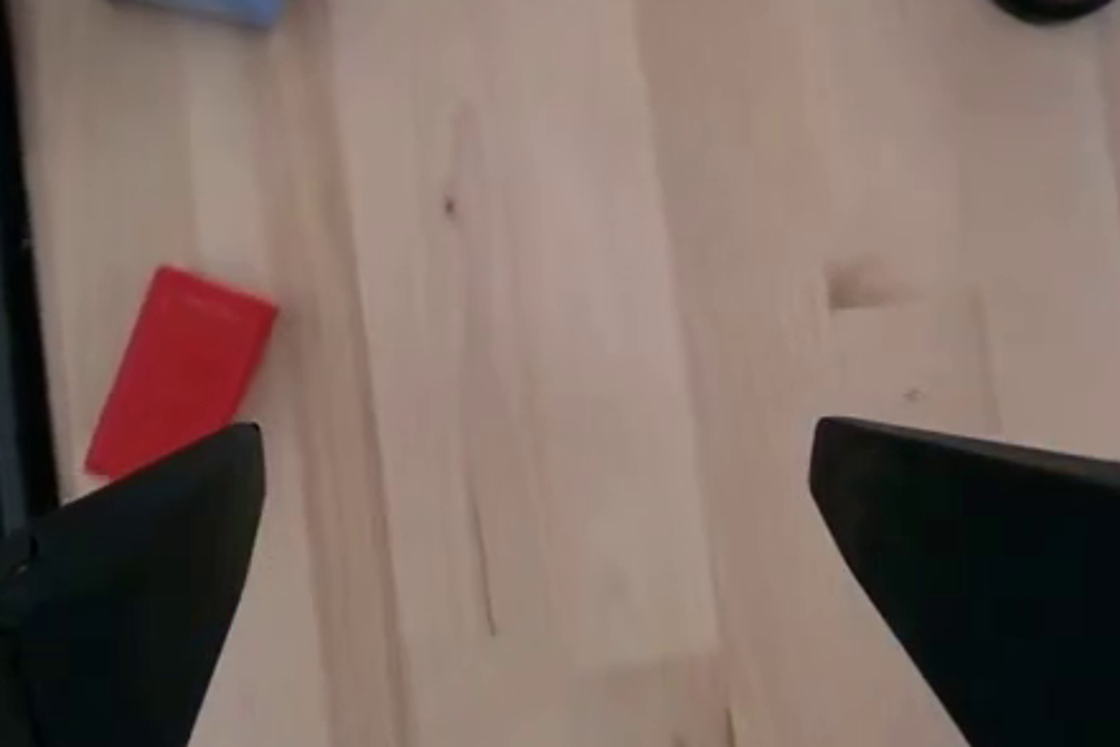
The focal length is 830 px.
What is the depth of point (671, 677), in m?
0.245
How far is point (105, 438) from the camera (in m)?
0.228
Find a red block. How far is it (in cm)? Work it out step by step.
Location: (201, 334)
Edges: (122, 365), (236, 408)
Span in the image = √((236 - 122)² + (408 - 365)²) = 122 px
Real span ≈ 3.4 cm
Depth = focal length × real span / span in the image = 830 × 3.4 / 122 = 23.1 cm
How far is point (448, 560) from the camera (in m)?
0.245
